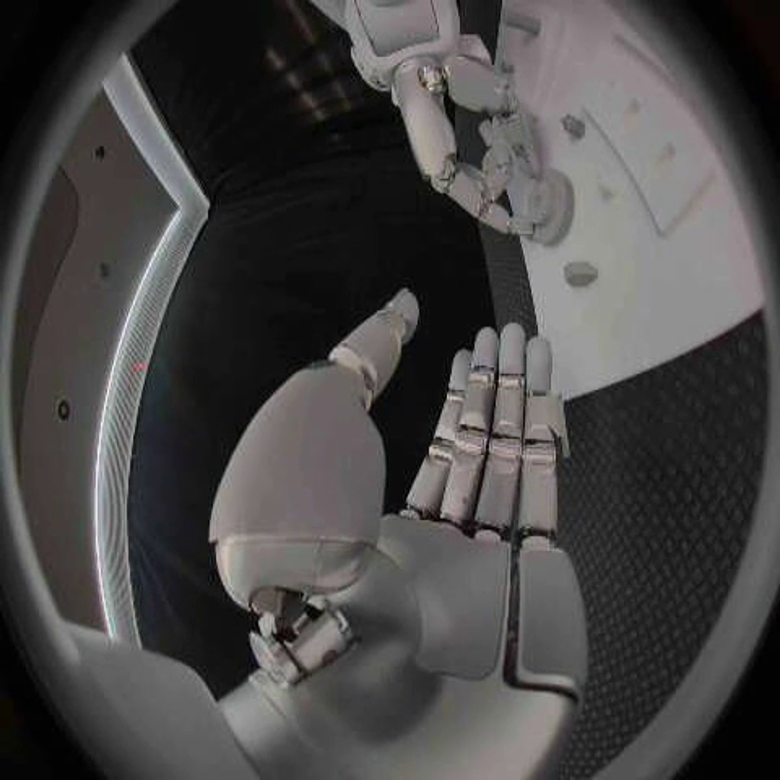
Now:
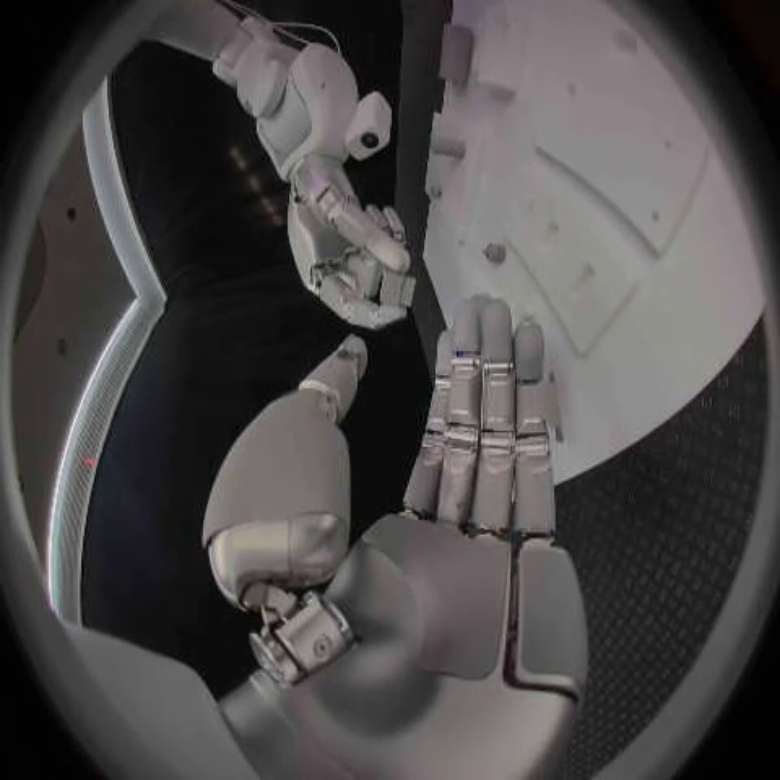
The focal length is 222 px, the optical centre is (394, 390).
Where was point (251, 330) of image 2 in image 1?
[298, 225]
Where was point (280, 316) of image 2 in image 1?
[328, 209]
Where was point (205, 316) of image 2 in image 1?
[249, 218]
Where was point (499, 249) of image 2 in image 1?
[578, 123]
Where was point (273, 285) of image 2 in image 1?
[320, 180]
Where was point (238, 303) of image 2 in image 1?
[283, 201]
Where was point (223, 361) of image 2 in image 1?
[270, 258]
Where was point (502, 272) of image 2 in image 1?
[582, 145]
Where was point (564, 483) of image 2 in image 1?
[631, 375]
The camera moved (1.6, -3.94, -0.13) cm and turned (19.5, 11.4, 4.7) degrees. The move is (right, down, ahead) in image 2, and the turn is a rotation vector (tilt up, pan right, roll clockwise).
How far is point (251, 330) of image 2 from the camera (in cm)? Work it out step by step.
Same point in image 1: (298, 225)
Lens distortion: too large to triangulate
Estimated depth ~ 100.7 cm
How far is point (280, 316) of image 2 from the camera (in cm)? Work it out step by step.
Same point in image 1: (328, 209)
Lens distortion: too large to triangulate
Estimated depth ~ 105.6 cm
